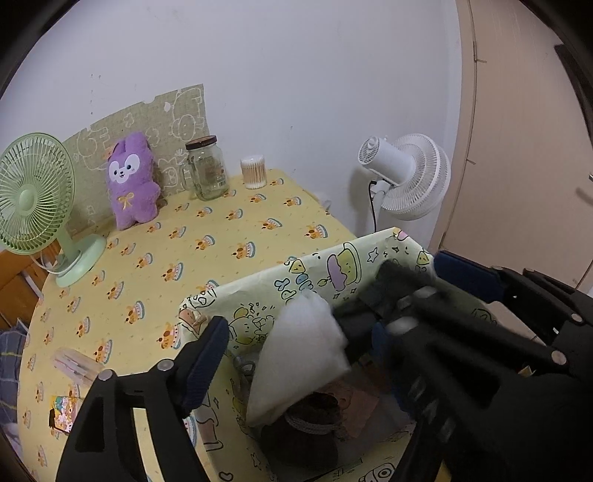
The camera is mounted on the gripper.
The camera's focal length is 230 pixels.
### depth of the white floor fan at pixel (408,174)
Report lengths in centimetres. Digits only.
58.0

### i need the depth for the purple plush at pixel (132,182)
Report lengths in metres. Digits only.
0.387

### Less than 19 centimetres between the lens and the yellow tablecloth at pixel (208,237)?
nope

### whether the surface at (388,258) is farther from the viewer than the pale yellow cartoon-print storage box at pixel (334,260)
yep

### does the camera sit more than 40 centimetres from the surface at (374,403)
nope

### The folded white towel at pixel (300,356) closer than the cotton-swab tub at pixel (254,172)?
yep

